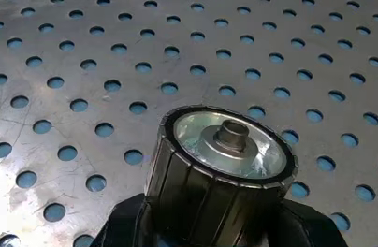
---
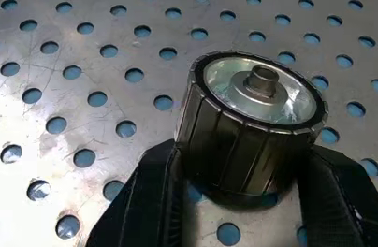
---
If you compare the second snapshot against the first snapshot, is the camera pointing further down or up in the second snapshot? down
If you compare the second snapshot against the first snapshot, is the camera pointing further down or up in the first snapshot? up
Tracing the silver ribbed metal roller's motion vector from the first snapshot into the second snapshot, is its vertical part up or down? up
